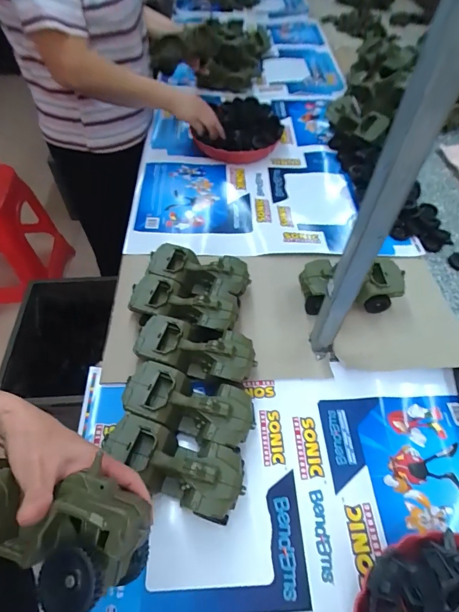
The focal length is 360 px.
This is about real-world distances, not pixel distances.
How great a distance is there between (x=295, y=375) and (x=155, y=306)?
0.26 metres

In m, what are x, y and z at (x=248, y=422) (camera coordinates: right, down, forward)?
(0.025, 0.155, 0.485)

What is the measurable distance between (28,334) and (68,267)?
814 millimetres

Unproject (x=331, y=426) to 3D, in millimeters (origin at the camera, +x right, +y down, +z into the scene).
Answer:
(154, 182, 546)

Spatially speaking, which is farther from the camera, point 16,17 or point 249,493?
point 16,17

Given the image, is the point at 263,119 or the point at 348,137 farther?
the point at 348,137

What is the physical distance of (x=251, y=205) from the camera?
2.738ft

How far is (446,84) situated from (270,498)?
1.602 feet

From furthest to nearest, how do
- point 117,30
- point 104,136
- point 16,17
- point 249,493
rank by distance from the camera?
point 104,136, point 117,30, point 16,17, point 249,493

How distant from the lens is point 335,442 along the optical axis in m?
0.53

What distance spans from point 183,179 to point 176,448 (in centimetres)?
64.0

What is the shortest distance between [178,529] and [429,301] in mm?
568

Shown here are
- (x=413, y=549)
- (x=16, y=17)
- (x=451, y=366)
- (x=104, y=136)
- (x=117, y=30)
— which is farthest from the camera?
(x=104, y=136)

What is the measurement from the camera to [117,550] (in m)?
0.26

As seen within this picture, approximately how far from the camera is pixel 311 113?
42.61 inches

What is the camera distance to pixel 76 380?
1164mm

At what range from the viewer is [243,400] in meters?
0.50

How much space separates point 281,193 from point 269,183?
0.142 feet

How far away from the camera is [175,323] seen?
0.57 metres

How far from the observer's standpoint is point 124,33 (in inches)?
32.11

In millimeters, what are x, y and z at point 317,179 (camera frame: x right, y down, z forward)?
(217, -312, 898)

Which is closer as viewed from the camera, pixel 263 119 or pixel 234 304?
pixel 234 304

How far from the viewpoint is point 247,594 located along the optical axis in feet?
1.40
